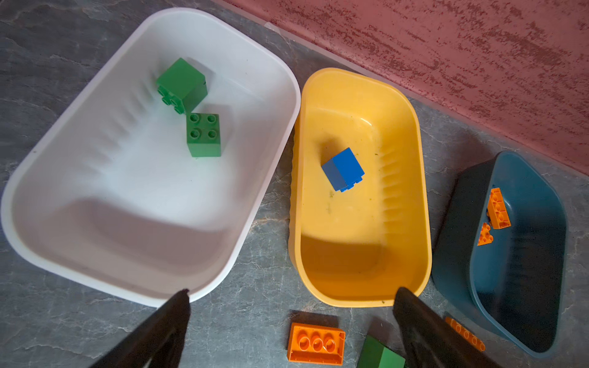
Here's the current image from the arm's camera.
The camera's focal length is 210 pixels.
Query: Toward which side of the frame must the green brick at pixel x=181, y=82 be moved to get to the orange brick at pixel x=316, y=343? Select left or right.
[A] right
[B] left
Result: A
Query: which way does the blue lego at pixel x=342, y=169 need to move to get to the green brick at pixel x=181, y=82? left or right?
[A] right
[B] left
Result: B
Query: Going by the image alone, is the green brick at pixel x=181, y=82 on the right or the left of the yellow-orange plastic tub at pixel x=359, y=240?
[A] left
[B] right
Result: A
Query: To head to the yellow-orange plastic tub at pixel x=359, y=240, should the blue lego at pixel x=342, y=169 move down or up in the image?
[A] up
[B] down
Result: B
